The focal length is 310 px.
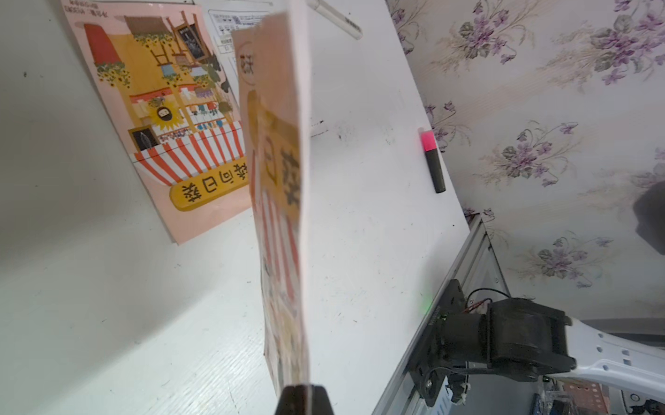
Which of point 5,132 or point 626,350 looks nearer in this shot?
point 5,132

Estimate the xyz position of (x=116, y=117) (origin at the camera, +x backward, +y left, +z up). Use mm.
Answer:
(-219, 156, 61)

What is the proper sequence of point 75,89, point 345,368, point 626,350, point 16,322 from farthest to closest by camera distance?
1. point 626,350
2. point 345,368
3. point 75,89
4. point 16,322

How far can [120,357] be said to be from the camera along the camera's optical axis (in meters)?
0.191

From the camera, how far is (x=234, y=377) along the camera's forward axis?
24.4cm

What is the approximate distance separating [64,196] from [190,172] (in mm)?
85

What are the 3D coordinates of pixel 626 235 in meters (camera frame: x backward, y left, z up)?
(-0.624, -0.539, -0.051)

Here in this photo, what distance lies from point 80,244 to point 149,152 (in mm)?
78

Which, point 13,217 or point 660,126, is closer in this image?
point 13,217

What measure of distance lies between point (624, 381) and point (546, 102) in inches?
16.93

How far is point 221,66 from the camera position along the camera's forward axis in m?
0.297

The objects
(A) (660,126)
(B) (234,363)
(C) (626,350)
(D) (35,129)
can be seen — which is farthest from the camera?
(A) (660,126)

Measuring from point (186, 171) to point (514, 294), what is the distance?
0.783m

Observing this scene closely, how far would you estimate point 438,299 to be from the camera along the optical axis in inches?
20.35

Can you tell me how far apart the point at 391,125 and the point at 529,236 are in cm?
42.0

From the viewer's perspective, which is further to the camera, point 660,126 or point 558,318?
point 660,126

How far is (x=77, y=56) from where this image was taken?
20.9 cm

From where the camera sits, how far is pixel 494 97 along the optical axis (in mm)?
642

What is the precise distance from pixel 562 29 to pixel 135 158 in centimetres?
66.2

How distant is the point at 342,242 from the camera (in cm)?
37.2

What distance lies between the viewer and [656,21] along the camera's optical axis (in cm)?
50.9

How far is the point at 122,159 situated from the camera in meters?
0.216

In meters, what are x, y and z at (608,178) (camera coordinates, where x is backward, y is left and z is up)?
(-0.606, -0.489, 0.047)
